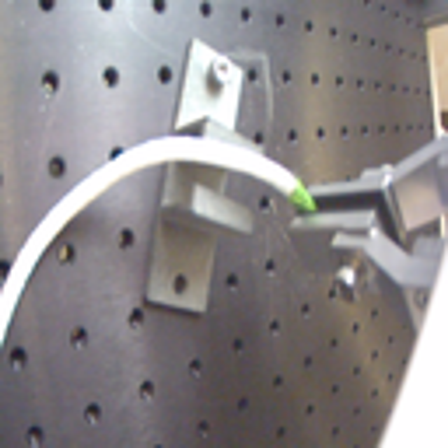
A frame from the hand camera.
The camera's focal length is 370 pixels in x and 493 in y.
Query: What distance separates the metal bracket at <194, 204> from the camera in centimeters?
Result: 13
